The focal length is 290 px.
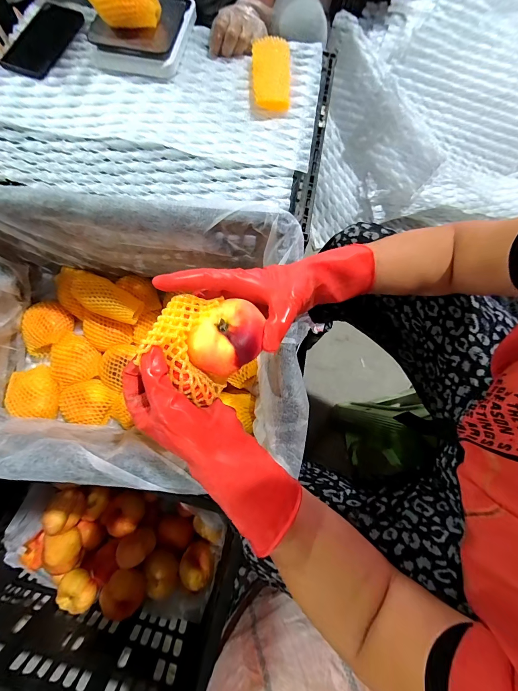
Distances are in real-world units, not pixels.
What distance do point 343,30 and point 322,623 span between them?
128.0cm

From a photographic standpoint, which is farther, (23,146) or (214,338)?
(23,146)

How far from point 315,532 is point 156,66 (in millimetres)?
690

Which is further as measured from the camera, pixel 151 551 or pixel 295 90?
pixel 151 551

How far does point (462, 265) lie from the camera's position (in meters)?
0.332

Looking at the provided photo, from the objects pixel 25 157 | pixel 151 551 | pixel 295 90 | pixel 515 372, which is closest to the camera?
pixel 515 372

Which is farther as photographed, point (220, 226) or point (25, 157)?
point (25, 157)

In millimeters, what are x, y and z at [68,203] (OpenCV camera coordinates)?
(-242, -180, 345)

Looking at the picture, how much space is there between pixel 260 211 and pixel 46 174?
0.352 m

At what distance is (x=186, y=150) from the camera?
44.1 cm

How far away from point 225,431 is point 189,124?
0.490m

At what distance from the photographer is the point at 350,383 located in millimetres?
868

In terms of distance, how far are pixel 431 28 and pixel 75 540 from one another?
1511mm

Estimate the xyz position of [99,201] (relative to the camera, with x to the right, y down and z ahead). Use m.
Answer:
(-0.201, -0.181, 0.344)

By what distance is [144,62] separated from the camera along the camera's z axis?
0.447 metres

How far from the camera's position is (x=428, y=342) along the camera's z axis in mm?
420

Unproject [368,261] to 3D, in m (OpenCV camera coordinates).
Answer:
(0.122, -0.096, 0.326)

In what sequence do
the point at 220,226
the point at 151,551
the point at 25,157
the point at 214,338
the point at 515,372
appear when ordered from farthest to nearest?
the point at 151,551 > the point at 25,157 > the point at 220,226 > the point at 515,372 > the point at 214,338

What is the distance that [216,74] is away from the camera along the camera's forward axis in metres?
0.472

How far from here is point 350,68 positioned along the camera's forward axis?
0.800 meters

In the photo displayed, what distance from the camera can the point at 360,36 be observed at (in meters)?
0.760

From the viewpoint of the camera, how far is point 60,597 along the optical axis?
2.025 feet

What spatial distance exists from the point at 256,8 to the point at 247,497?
0.791 meters
